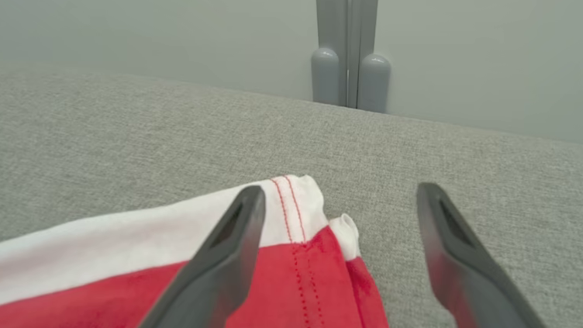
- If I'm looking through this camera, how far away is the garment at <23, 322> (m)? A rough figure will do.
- The depth is 0.13 m.
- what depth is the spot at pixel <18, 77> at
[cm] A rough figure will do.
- The spot at pixel <18, 77> sits about 28 cm away.
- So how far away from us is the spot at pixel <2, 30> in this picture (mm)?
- Close to 693 mm.
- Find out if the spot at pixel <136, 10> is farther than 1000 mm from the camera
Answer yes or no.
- no
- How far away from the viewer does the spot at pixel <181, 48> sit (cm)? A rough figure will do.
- About 58 cm.
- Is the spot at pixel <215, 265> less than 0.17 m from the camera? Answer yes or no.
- yes
